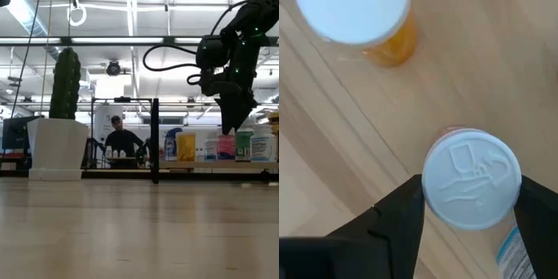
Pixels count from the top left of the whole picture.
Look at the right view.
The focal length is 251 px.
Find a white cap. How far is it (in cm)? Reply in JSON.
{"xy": [471, 190], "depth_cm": 9.4}
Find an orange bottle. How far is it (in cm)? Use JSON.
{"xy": [365, 28], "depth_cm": 10.0}
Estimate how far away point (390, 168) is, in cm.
21.8
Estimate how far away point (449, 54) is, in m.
0.17
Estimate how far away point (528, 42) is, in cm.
16.7
